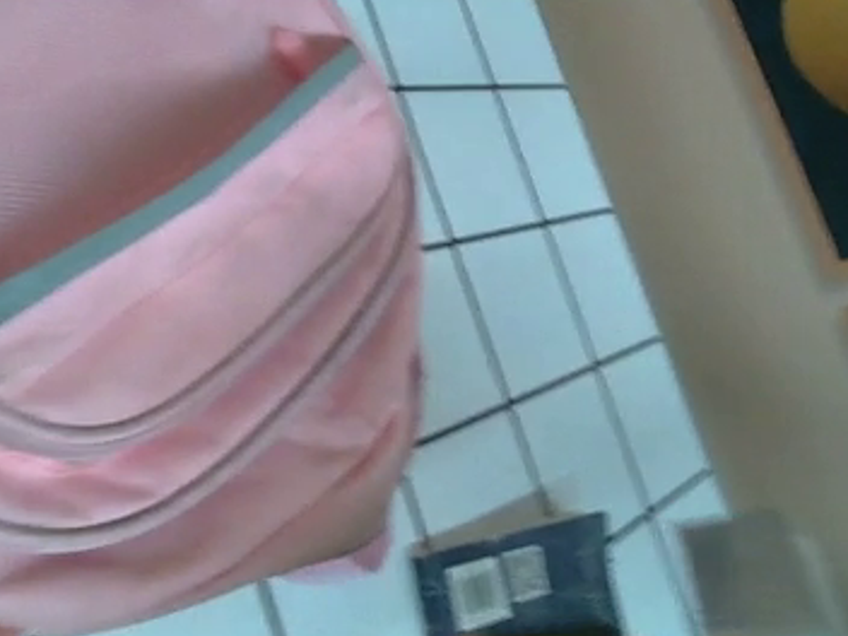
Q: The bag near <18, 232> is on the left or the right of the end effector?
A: left
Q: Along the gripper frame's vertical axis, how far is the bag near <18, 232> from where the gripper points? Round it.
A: 4 centimetres down
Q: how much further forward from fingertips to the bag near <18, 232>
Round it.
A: 16 centimetres
